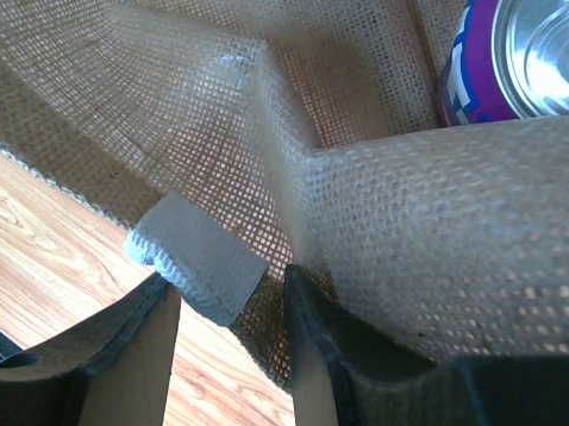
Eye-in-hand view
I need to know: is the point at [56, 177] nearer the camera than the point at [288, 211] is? Yes.
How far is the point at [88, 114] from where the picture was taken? Approximately 13.5 cm.
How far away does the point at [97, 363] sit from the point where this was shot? Approximately 7.0 cm.
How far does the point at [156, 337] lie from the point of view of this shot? Approximately 10.8 cm.
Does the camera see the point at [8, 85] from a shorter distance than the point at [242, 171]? Yes.
